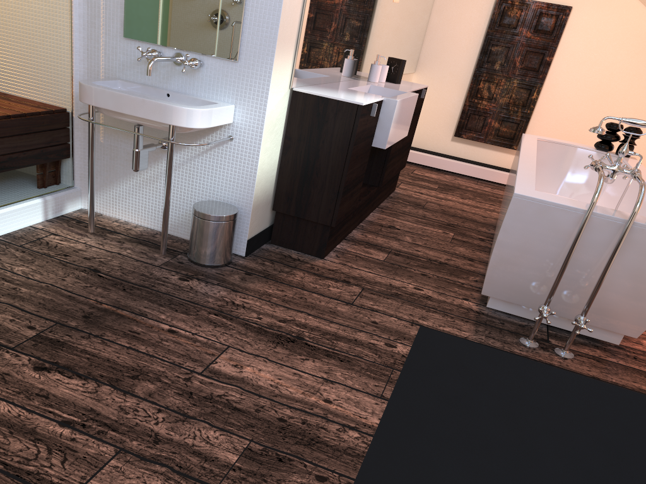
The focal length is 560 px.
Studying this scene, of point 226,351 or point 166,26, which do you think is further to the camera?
point 166,26

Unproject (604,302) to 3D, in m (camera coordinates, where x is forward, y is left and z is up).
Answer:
(2.51, -1.26, -0.17)

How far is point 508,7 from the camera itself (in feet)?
16.7

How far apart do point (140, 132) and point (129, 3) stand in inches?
24.5

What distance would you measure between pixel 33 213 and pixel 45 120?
0.47 m

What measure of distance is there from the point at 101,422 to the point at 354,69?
2.75 meters

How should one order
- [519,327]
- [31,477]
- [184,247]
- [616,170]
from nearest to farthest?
[31,477]
[616,170]
[519,327]
[184,247]

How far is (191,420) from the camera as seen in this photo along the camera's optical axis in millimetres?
1741

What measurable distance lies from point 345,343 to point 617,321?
1.29 metres

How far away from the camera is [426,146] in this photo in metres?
5.81

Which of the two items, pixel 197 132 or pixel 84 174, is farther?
pixel 84 174

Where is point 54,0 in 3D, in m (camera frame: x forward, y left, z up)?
(2.57, 1.23, 1.21)

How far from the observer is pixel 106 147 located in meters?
2.93

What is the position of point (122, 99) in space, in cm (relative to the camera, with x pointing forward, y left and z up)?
(241, 86, 71)

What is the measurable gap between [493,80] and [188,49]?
3.64 m

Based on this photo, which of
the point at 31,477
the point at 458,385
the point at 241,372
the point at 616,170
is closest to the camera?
the point at 458,385

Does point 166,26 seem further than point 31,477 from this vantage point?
Yes

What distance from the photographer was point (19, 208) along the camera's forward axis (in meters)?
2.71

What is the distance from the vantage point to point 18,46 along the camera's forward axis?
96.9 inches

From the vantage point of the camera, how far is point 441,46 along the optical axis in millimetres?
5434

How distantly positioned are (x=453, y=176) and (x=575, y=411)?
4.98 m

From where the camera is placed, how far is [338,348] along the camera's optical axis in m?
2.26

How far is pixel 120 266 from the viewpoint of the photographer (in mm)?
2580
